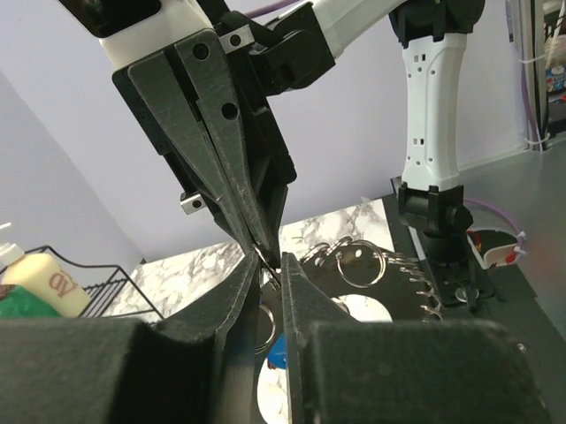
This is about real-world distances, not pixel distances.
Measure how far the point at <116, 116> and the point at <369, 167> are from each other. 60.6 cm.
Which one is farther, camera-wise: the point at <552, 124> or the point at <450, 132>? The point at <552, 124>.
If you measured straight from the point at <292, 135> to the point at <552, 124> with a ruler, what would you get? 53.0 cm.
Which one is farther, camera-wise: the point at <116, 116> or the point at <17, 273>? The point at <116, 116>.
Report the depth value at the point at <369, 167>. 81.4 cm.
